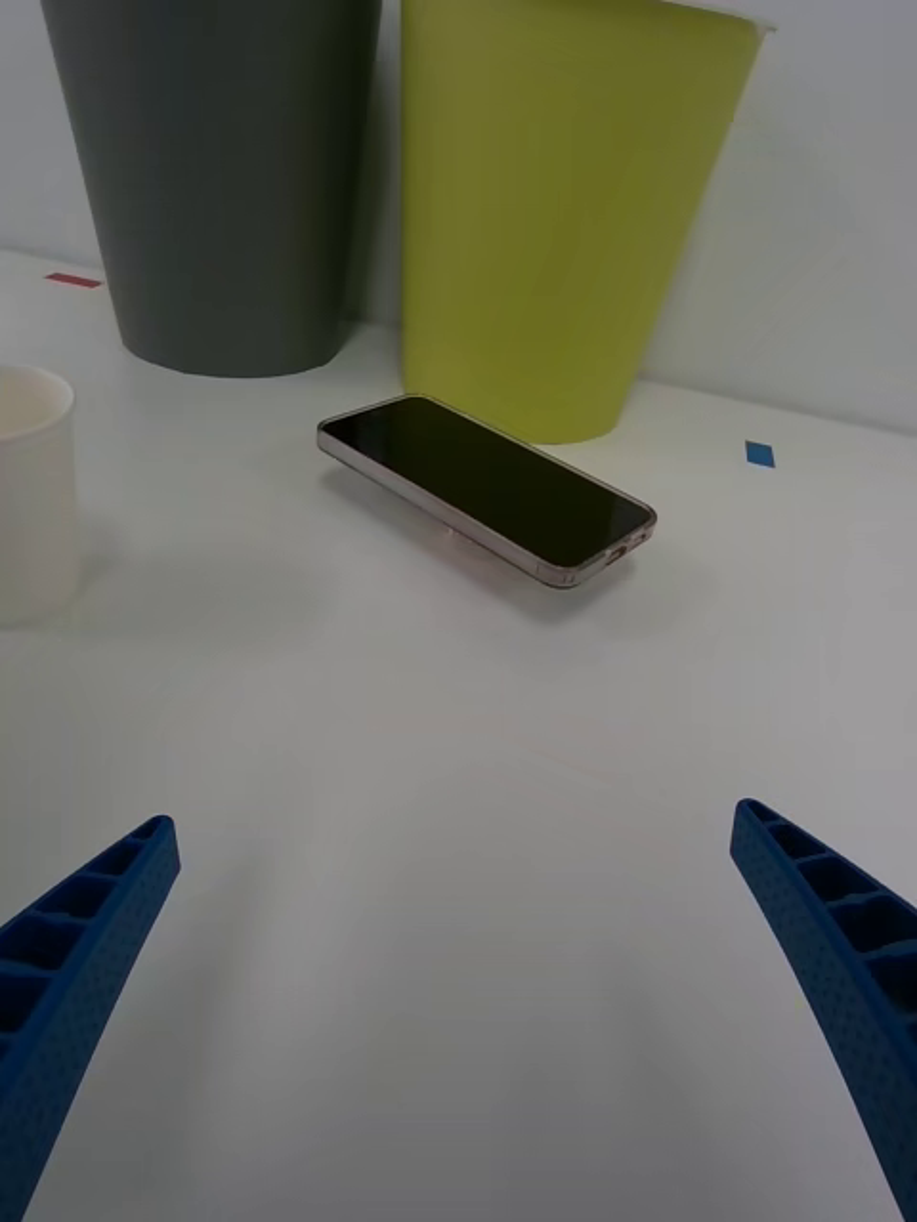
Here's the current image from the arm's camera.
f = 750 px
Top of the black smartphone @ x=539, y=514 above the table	4.0 cm.
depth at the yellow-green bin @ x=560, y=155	37.3 cm.
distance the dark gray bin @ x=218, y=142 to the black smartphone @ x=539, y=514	28.0 cm.
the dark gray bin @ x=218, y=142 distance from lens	40.5 cm.
